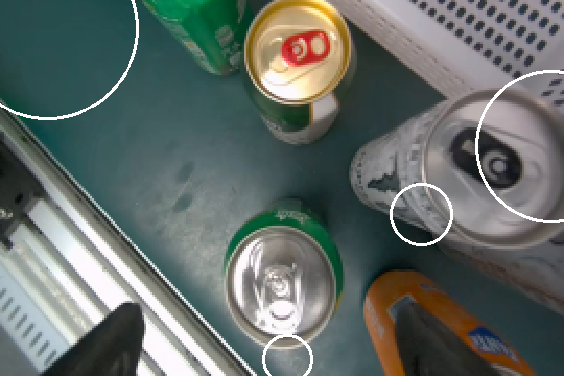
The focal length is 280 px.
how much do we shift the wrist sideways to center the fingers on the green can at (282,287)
0.8 cm right.
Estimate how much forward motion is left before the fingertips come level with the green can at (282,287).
3.2 cm.
